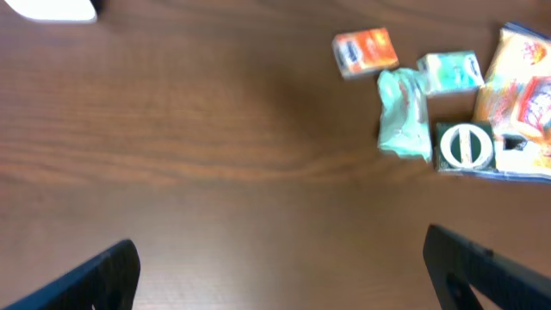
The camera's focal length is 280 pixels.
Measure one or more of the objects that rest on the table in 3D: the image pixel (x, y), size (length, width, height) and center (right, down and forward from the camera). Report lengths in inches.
light green plastic packet: [405, 127], [4.6, 2.7, 1.4], [6.5, -2.1, 14.5] in
dark green square box: [461, 146], [2.7, 2.5, 1.5], [9.7, -0.3, 14.7] in

